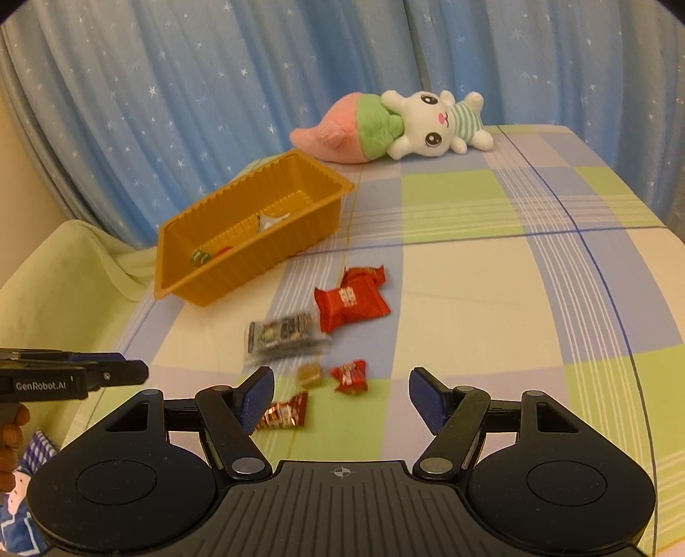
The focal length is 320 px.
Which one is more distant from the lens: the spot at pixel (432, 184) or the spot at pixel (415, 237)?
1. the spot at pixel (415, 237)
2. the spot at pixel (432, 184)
2.

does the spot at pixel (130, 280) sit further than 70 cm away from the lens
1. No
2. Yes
2.

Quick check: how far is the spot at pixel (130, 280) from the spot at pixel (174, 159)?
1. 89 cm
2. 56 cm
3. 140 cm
2.

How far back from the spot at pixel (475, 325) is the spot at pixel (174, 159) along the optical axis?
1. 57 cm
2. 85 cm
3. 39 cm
1.

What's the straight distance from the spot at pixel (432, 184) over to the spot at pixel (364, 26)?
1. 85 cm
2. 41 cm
2.

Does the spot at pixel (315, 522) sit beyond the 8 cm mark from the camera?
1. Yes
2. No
2.

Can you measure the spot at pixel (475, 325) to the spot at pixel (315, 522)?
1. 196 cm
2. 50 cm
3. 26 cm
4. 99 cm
3.

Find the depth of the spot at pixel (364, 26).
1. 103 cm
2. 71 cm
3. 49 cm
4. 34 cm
3.

